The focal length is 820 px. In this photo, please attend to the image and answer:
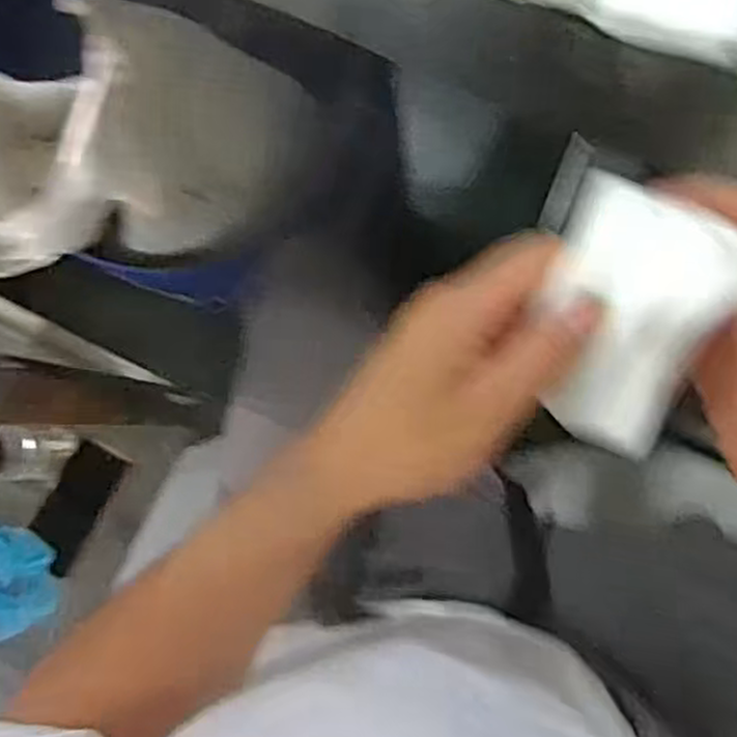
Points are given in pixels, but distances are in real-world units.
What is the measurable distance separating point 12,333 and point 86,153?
39.8cm

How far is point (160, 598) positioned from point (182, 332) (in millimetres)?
912

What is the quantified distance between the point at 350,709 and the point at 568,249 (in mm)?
210

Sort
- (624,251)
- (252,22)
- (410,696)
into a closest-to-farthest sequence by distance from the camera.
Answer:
(624,251), (410,696), (252,22)

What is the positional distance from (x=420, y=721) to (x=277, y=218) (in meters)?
0.702

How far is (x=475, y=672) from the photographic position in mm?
408

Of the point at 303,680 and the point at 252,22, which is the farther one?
the point at 252,22

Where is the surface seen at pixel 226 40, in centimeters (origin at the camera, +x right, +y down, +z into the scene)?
(-15.2, -35.1, 85.8)

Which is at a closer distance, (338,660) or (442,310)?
(442,310)

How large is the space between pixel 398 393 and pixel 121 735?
8.12 inches

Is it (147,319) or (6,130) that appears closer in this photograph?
(6,130)

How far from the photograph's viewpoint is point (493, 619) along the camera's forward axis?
1.802 ft

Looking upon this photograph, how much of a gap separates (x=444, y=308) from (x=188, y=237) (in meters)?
0.602

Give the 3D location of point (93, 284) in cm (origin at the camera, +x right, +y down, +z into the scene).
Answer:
(-41.7, -12.9, 123.0)

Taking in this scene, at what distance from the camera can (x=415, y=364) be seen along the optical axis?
34.9 centimetres

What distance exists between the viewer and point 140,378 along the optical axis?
108.1cm

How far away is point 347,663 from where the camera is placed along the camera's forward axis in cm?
39.2

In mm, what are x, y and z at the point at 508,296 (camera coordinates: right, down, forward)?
(59, -31, 346)

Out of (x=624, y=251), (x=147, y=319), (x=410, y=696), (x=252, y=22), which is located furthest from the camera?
(x=147, y=319)

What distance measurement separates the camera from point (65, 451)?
3.312 ft

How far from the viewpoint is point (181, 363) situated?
1.262m

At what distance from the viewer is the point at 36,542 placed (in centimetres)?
97.0

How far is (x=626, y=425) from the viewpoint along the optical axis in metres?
0.350
